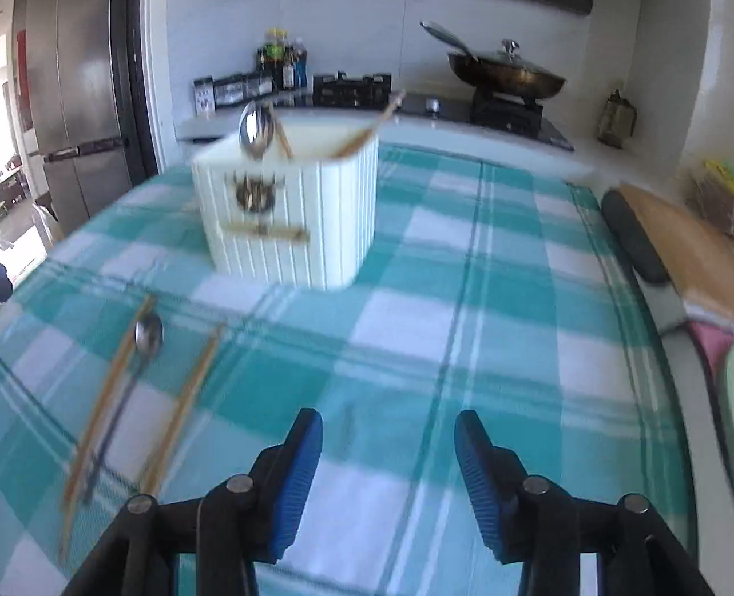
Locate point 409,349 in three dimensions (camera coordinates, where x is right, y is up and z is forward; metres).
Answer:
(0.034, -0.041, 0.278)

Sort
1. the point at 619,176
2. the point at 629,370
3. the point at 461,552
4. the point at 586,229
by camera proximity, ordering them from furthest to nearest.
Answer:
the point at 619,176, the point at 586,229, the point at 629,370, the point at 461,552

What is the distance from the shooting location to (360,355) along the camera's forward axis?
0.273 meters

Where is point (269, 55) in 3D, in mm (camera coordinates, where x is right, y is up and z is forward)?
(-348, 844, 974)

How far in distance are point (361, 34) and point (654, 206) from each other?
1.092m

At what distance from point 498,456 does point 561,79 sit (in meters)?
0.922

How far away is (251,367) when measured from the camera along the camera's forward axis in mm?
260

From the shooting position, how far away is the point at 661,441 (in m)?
0.191

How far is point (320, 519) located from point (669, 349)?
33.5 centimetres

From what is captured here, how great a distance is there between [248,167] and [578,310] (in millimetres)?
339

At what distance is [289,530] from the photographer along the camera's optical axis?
6.9 cm

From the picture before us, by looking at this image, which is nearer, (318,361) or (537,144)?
(318,361)

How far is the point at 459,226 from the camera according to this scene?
43.3 centimetres

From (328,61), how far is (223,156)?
1055 mm

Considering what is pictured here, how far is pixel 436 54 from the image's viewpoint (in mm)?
966

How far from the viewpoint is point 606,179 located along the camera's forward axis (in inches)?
19.96

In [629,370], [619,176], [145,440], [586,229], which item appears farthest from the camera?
[619,176]

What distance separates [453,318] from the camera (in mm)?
306

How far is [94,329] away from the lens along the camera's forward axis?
0.285 meters

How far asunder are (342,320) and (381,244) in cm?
12.6

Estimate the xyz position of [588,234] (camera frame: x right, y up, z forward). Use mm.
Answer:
(329, 101, 445)

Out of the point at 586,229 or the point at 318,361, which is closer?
the point at 318,361

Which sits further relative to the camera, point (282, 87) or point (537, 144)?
point (282, 87)
